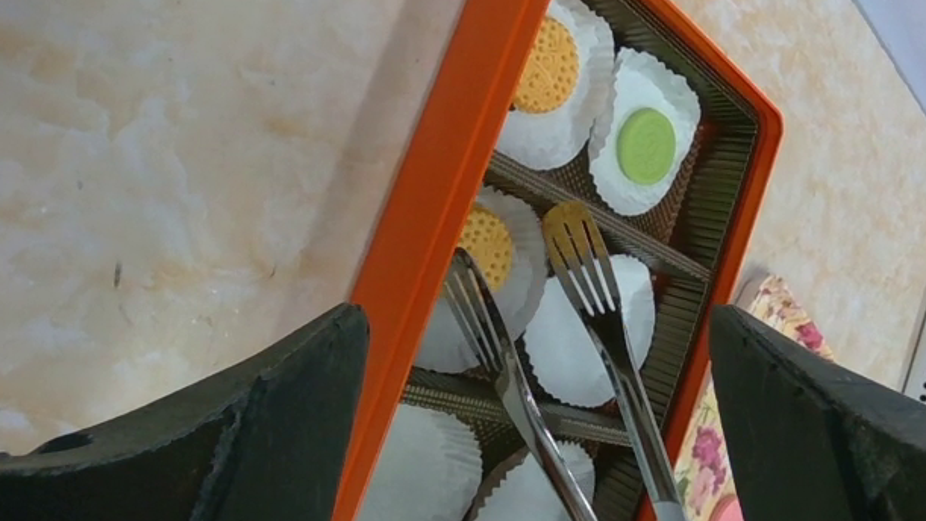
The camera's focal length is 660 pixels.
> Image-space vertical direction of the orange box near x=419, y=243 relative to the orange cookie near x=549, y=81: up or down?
Down.
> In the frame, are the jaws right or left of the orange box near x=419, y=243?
Right.
